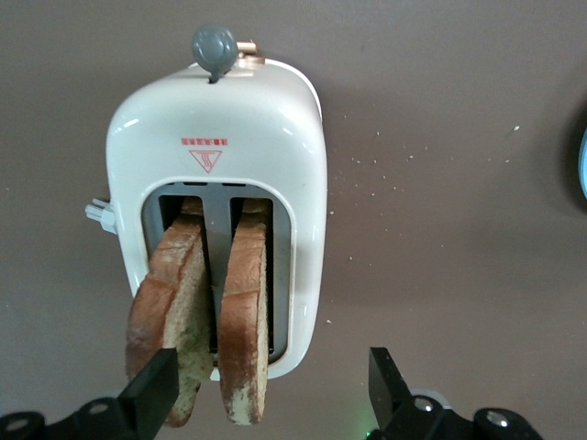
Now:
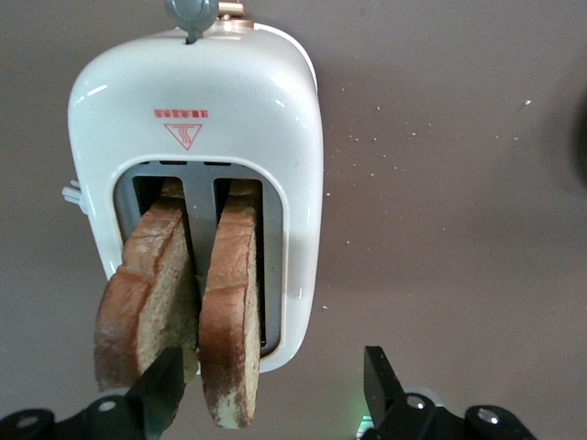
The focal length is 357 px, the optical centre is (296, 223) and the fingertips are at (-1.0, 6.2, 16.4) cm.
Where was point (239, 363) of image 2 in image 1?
[252, 360]
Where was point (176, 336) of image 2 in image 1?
[193, 340]
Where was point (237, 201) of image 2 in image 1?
[249, 217]
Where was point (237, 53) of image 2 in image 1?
[253, 90]
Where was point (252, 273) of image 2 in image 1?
[263, 282]
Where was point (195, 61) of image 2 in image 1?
[217, 98]
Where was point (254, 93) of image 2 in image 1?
[267, 125]
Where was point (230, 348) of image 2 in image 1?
[245, 346]
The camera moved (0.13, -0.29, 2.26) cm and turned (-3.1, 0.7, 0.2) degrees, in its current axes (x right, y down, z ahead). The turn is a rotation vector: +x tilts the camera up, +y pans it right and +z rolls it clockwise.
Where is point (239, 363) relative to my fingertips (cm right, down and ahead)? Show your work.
Match in image 1: (252, 360)
Lens distortion: small
Corrected for the turn = (252, 360) rotated by (3.1, -0.7, -0.2) degrees = (249, 339)
Parallax in y = 339 - 363 = -24 px
Pixels from centre = 339 - 223 = 116 px
Depth = (focal length * move down - pixels from centre * move ahead) / parallax = (357 * (-0.29) - 116 * 2.26) / (-24) = (-103.53 - 262.16) / (-24) = -365.69 / (-24) = 15.2 cm
Right of the camera = (x - centre x) * depth / focal length = (239 - 296) * 15.2 / 357 = -2.4 cm
Down from the camera = (y - centre y) * depth / focal length = (363 - 223) * 15.2 / 357 = 6.0 cm
From the fingertips = (right, down, depth) - fingertips = (-2.4, 6.0, 15.2) - (-1.0, 6.2, 16.4) = (-1.4, -0.2, -1.2) cm
Between the fingers? yes
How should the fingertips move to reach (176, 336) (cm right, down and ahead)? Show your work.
Match in image 1: (193, 340)
Lens distortion: small
Corrected for the turn = (193, 340) rotated by (3.1, -0.7, -0.2) degrees = (190, 320)
Parallax in y = 320 - 336 = -16 px
Pixels from centre = 320 - 223 = 97 px
Depth = (focal length * move down - pixels from centre * move ahead) / parallax = (357 * (-0.29) - 97 * 2.26) / (-16) = (-103.53 - 219.22) / (-16) = -322.75 / (-16) = 20.2 cm
Right of the camera = (x - centre x) * depth / focal length = (176 - 296) * 20.2 / 357 = -6.8 cm
Down from the camera = (y - centre y) * depth / focal length = (336 - 223) * 20.2 / 357 = 6.4 cm
From the fingertips = (right, down, depth) - fingertips = (-6.8, 6.4, 20.2) - (-1.0, 6.2, 16.4) = (-5.8, 0.2, 3.8) cm
Between the fingers? no
